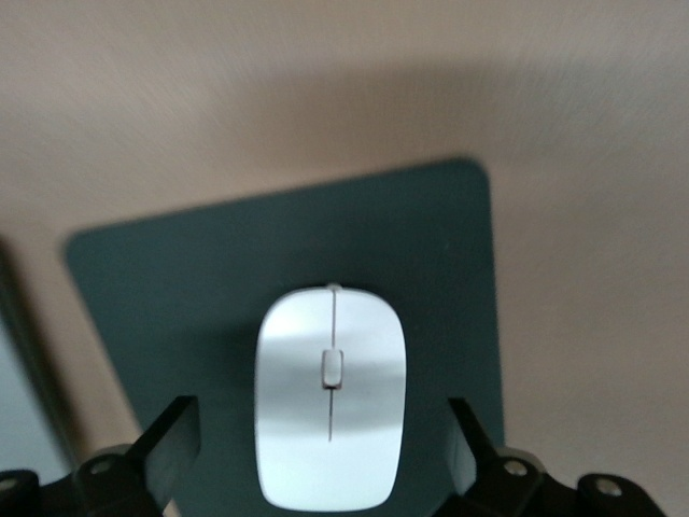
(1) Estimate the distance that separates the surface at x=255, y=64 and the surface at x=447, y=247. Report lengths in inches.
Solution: Looks like 3.8 inches.
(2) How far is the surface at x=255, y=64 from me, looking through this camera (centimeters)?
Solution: The depth is 14.1 centimeters.
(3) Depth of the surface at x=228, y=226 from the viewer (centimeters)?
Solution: 15.9 centimeters, roughly.
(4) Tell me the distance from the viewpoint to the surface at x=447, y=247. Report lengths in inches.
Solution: 6.5 inches or so.
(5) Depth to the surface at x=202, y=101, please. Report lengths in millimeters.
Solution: Looks like 144 millimeters.
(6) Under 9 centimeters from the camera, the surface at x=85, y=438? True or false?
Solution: false
